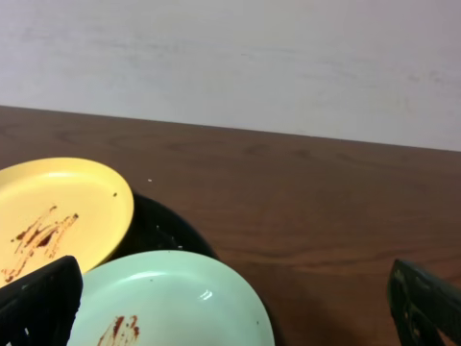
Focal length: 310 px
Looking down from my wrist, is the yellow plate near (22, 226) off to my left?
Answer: yes
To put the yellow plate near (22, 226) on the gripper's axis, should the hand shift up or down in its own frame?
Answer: Go down.
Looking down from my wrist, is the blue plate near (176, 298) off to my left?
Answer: yes
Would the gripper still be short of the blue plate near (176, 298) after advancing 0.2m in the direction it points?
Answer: no
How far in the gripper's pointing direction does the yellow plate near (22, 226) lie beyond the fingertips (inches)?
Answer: The yellow plate near (22, 226) is 7.5in ahead.
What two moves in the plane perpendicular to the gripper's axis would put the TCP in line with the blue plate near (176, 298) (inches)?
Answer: It's 1.8in to the left and 5.2in down in the gripper's frame.
